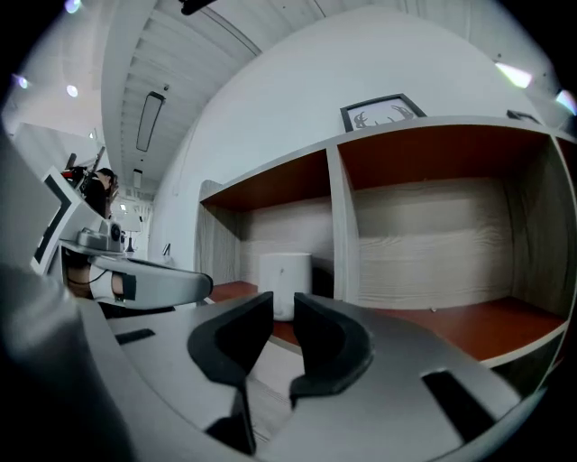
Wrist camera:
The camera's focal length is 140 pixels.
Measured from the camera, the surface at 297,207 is 30 cm away.
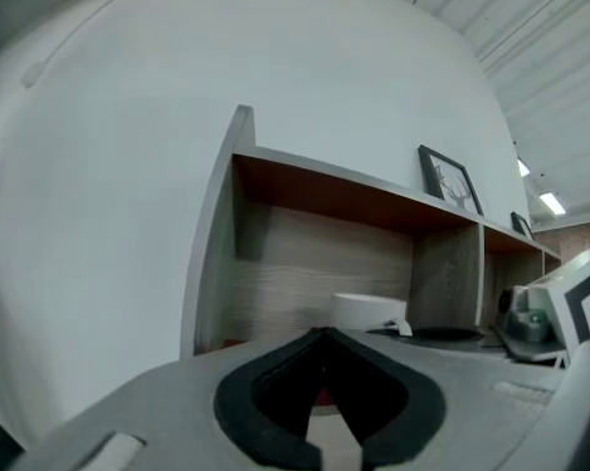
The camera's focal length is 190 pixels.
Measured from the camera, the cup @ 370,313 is 15 cm away.
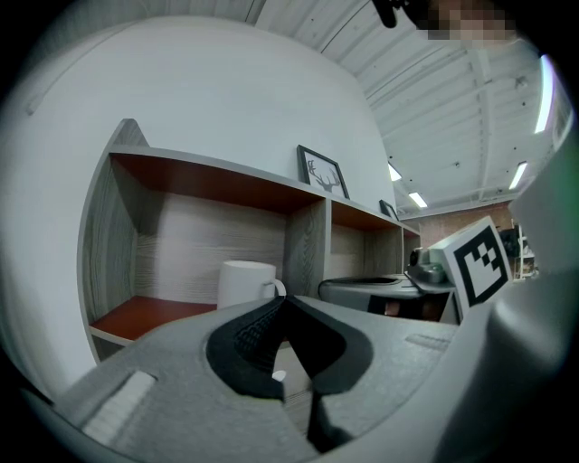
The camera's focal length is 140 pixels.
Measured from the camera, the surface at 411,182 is 232 cm away.
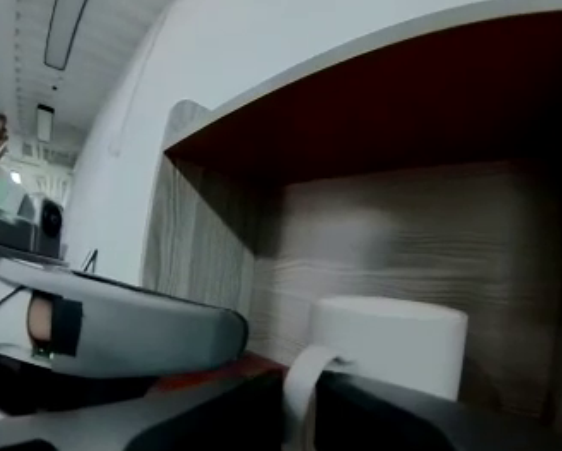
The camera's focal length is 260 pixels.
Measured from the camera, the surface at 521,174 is 15 cm away.
